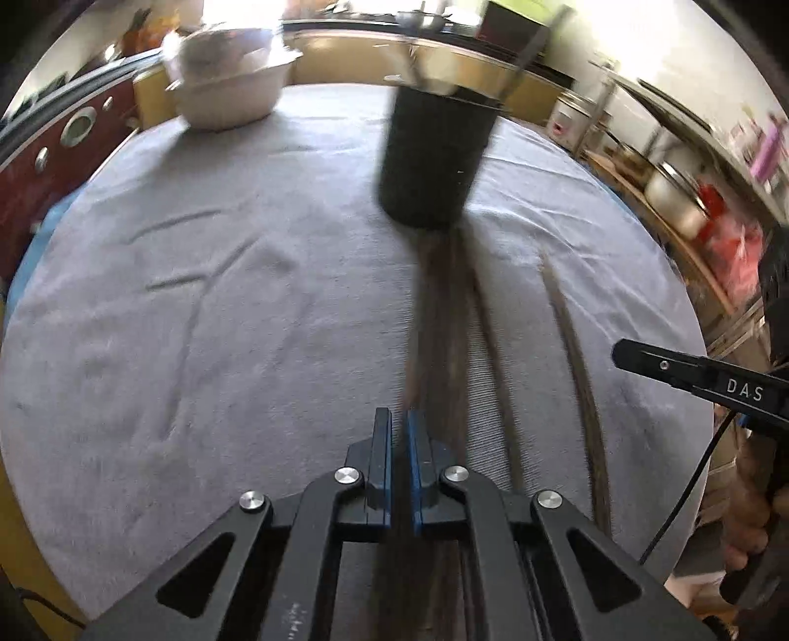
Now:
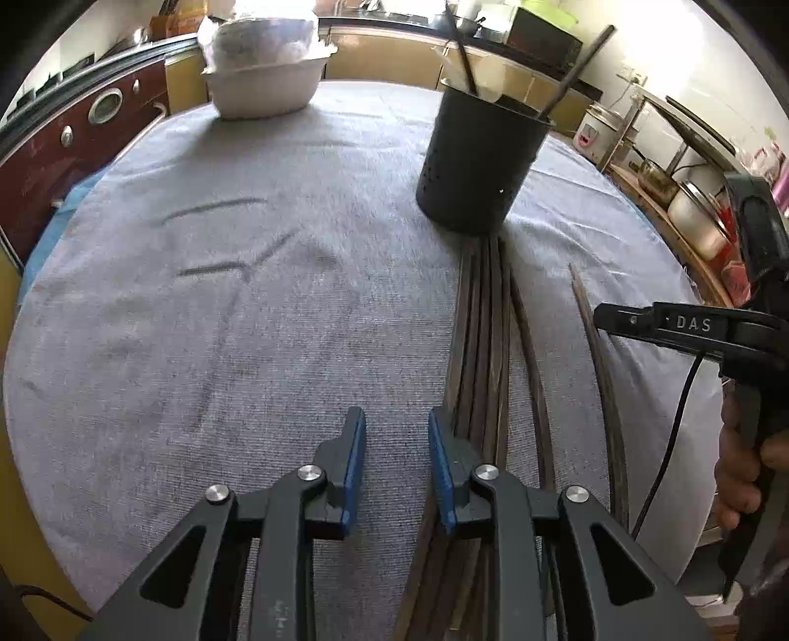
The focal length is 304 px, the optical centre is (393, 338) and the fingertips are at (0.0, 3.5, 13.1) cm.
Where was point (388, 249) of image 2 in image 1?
[345, 249]
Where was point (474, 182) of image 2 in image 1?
[427, 175]
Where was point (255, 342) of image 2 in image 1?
[216, 350]
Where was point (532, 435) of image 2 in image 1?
[498, 427]
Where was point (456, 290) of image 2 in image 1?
[413, 286]
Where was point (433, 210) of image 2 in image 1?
[389, 207]
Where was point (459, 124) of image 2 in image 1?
[408, 119]
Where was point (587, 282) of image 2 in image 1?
[555, 268]
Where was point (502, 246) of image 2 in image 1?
[462, 238]
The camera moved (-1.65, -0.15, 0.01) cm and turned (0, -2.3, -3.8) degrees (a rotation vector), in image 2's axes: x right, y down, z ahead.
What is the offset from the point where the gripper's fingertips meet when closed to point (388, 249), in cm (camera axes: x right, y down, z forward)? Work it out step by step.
In image 1: (345, 249)
Lens distortion: too large to triangulate
Estimated depth ~ 18.6 cm
Right of the camera ~ -0.3 cm
Down from the camera ~ -5.6 cm
Offset = (right, down, depth) - fingertips = (-0.3, -5.6, 18.6) - (0.0, 3.5, 13.1) = (-0.3, -9.1, 5.5) cm
Between the fingers? no
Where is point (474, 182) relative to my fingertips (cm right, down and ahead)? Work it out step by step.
In image 1: (427, 175)
Lens distortion: too large to triangulate
Estimated depth ~ 17.3 cm
Right of the camera ~ 5.2 cm
Down from the camera ~ -10.1 cm
Offset = (right, down, depth) - fingertips = (5.2, -10.1, 17.3) - (0.0, 3.5, 13.1) = (5.2, -13.6, 4.2) cm
Between the fingers? no
